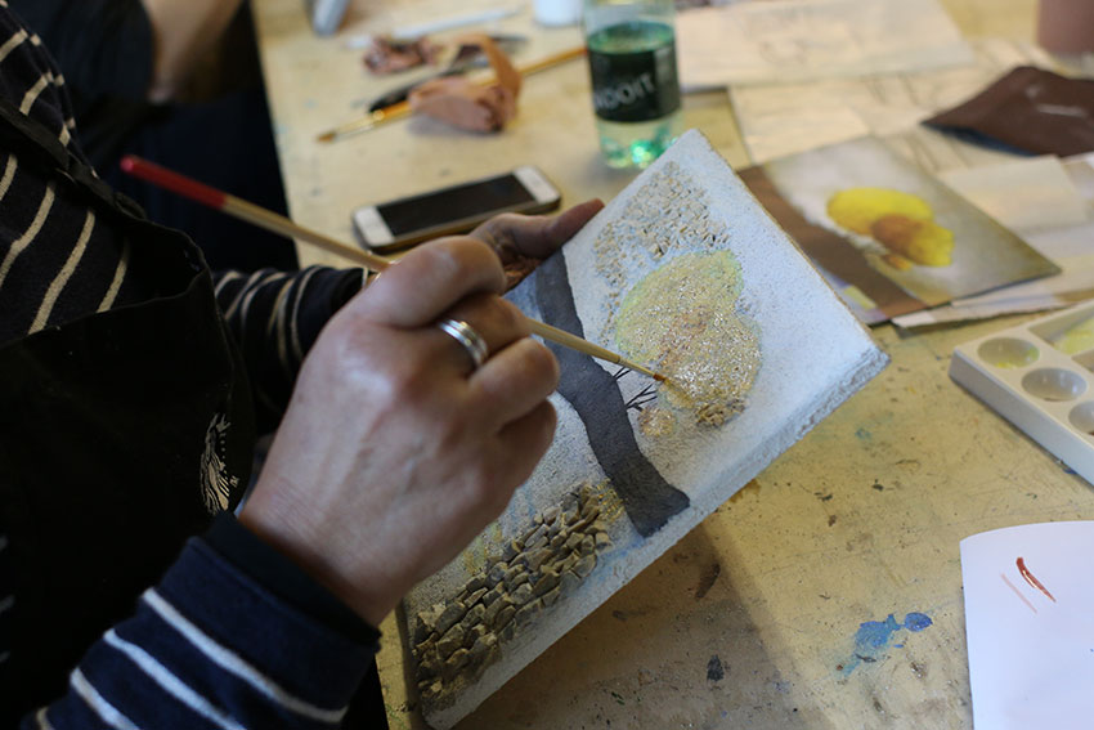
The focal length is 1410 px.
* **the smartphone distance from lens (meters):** 0.80
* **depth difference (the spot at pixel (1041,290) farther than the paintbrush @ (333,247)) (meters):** 0.14
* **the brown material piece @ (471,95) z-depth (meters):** 0.88
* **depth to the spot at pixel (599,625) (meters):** 0.54
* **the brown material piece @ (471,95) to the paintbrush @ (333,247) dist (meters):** 0.38
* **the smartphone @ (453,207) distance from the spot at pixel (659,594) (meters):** 0.32
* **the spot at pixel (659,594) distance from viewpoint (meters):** 0.55
